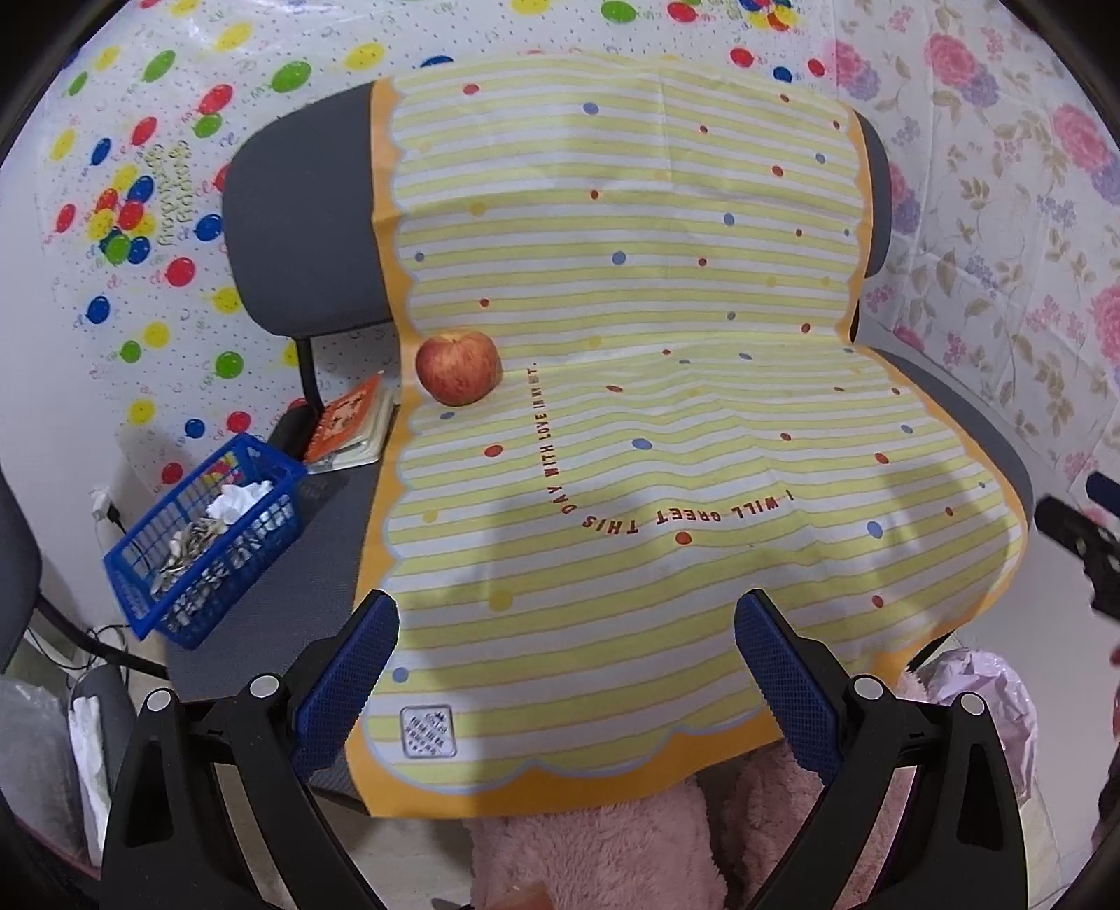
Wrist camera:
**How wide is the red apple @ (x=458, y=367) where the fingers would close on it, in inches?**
Probably around 3.1 inches.

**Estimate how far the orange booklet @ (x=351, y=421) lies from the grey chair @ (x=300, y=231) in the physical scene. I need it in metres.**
Looks like 0.210 metres.

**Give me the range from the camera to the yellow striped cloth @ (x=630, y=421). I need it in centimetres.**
Its depth is about 34.2 centimetres.

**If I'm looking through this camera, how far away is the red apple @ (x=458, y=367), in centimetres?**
Roughly 36.8 centimetres from the viewpoint.

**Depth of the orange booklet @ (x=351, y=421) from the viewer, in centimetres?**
The orange booklet @ (x=351, y=421) sits about 35.7 centimetres away.

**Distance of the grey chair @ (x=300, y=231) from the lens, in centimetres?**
Somewhere near 32.1 centimetres.

